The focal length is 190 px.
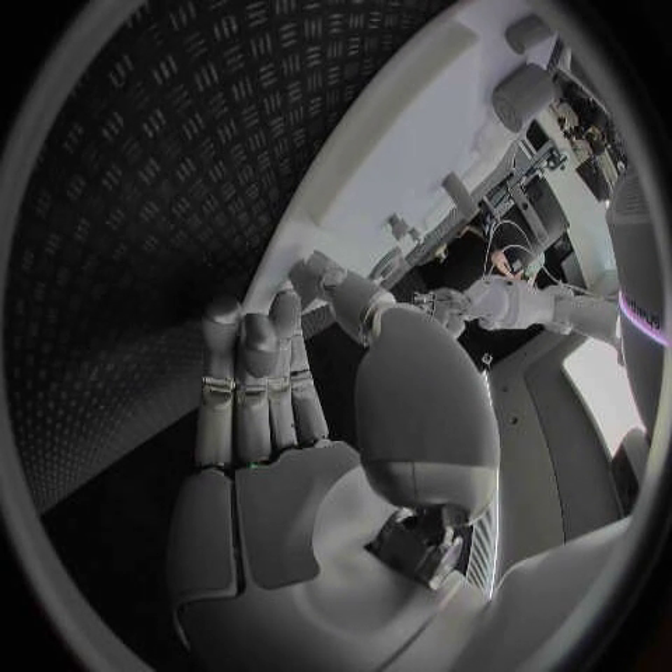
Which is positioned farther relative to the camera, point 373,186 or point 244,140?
point 373,186

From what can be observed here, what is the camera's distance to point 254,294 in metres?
0.119

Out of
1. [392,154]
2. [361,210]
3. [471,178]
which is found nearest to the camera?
[392,154]

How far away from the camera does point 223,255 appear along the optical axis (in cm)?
8.2

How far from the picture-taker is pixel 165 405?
14.3 cm

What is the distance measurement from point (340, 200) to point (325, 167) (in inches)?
0.56

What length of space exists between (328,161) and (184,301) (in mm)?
91

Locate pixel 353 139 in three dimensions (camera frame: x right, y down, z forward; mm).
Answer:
(9, -65, 61)

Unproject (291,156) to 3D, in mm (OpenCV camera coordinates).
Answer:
(-16, -61, 65)

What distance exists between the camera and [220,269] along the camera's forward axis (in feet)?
0.287

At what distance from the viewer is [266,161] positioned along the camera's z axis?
60mm

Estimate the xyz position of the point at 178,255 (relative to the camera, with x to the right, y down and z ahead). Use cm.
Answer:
(-6.5, -2.7, 6.2)

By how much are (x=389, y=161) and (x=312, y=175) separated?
0.037 m

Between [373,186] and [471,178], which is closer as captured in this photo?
[373,186]

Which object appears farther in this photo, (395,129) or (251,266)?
(251,266)

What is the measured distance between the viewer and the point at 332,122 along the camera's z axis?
62 mm

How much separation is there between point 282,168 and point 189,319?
0.086m

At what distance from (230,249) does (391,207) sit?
104 mm

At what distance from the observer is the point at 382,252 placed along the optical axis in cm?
24.8

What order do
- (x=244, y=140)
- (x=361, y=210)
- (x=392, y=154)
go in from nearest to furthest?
(x=244, y=140)
(x=392, y=154)
(x=361, y=210)

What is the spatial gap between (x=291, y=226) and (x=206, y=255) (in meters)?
0.045

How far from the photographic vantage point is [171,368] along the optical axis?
114mm

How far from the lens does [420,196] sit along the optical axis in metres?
0.131
